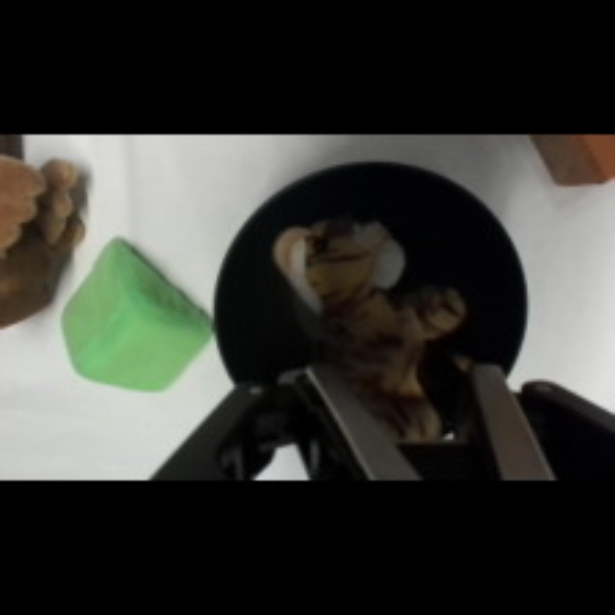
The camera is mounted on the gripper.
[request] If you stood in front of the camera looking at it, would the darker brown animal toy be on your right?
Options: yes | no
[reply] yes
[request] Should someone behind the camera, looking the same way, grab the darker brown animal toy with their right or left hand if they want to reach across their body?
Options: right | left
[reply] right
